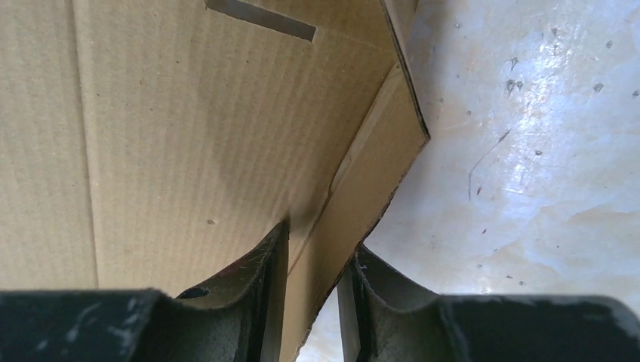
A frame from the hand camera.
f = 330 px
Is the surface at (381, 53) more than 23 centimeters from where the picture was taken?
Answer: nope
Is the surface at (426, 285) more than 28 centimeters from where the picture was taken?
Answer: nope
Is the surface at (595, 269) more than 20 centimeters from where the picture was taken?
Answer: nope
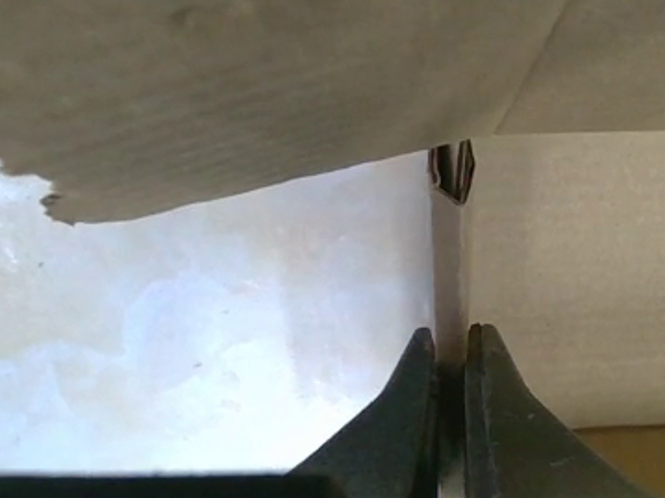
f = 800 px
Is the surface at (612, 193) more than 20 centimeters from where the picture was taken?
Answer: nope
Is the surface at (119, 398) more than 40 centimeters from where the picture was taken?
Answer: nope
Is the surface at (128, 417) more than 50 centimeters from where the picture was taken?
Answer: nope
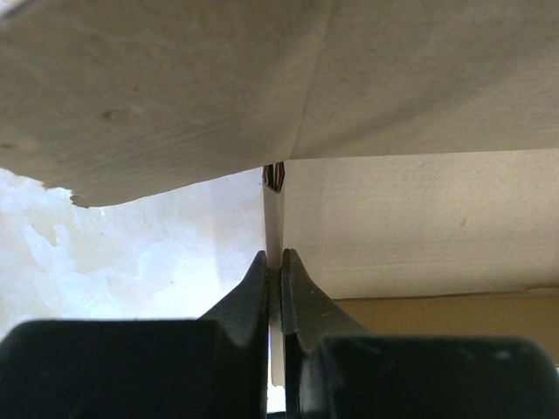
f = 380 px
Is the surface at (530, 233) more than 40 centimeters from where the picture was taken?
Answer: nope
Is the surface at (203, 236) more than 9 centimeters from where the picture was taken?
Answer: yep
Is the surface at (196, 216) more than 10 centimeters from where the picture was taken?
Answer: yep
